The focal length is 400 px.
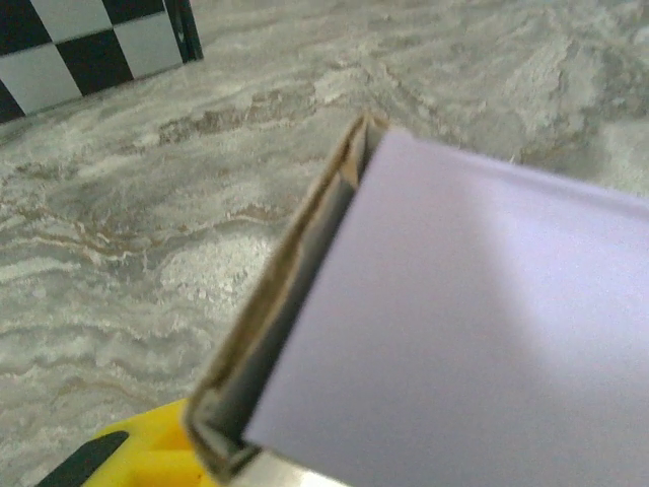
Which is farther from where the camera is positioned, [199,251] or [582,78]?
[582,78]

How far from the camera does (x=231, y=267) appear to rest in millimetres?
207

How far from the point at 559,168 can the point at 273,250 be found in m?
0.189

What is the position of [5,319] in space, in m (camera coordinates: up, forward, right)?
(-0.036, 0.188, -0.155)

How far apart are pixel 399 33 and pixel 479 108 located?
0.403 feet

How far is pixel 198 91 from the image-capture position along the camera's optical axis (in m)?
0.303

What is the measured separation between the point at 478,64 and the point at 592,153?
12.3 centimetres

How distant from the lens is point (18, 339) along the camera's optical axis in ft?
0.597

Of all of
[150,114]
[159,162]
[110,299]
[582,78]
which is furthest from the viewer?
[582,78]

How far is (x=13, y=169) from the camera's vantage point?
250 millimetres

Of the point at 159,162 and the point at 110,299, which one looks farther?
the point at 159,162

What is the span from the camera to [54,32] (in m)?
0.261

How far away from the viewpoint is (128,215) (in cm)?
22.8

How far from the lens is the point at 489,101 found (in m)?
0.297

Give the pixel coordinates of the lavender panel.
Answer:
[477,325]

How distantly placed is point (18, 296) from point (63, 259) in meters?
0.026

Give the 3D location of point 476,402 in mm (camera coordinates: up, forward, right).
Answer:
(-22, 55, 20)

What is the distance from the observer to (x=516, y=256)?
0.063 metres
